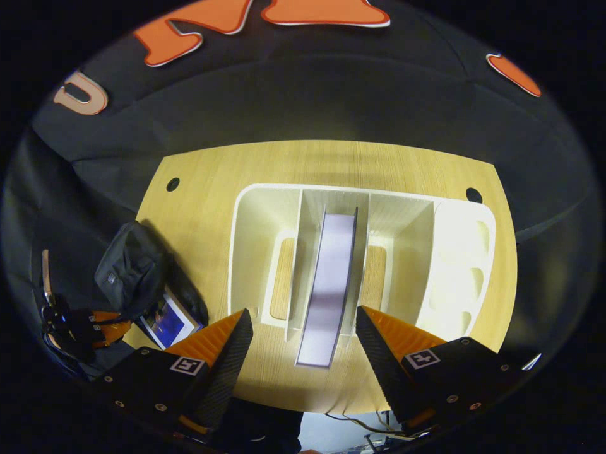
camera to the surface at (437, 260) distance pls about 19.4 centimeters
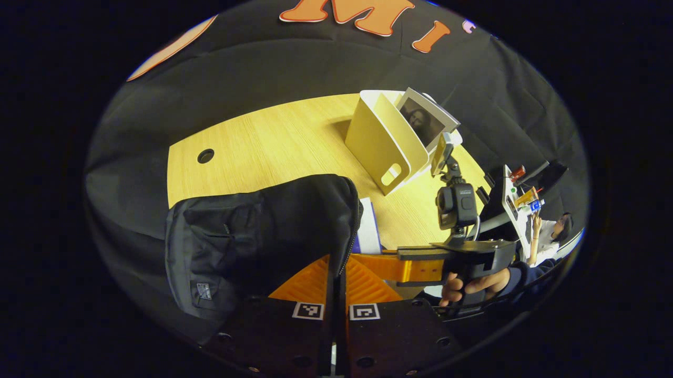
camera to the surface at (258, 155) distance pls about 40.3 centimeters
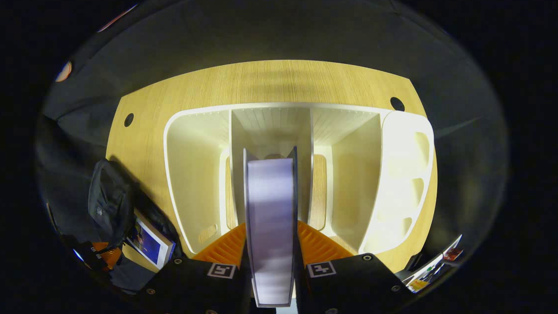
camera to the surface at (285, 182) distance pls about 11.2 centimeters
